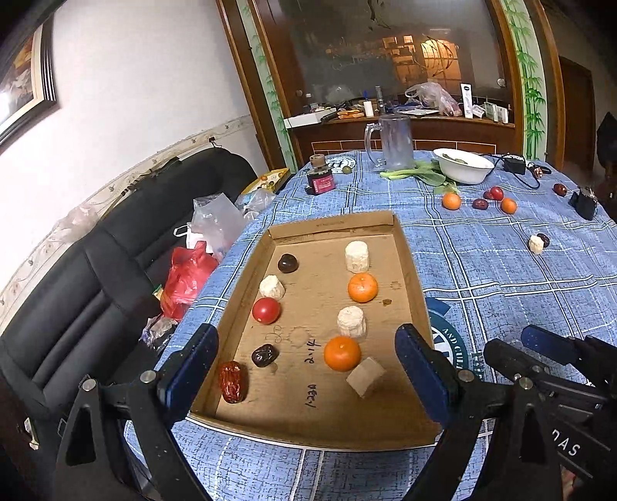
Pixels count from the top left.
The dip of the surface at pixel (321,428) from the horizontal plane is 1°.
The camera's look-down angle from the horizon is 36°.
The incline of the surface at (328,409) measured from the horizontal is 0°.
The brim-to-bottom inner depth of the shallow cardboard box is 1.2 inches.
